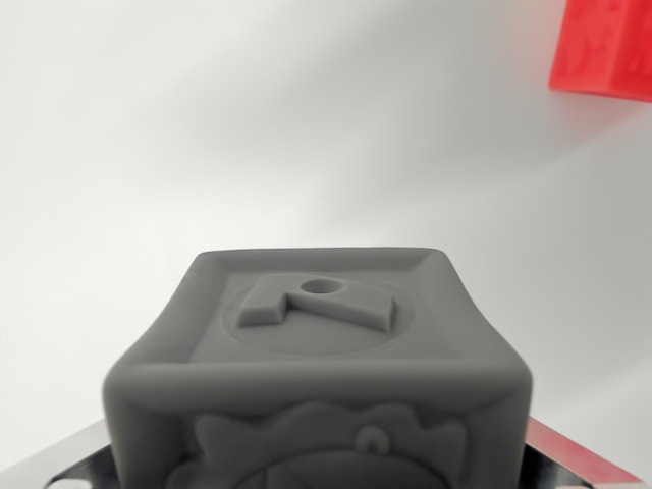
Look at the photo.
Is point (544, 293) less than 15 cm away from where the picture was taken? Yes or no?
no
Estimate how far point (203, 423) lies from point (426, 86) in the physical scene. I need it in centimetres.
19.5 cm
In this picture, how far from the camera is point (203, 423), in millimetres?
69 mm
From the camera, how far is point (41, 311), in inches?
10.4 in
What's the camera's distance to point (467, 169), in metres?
0.240 m
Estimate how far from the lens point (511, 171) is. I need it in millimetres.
240 mm
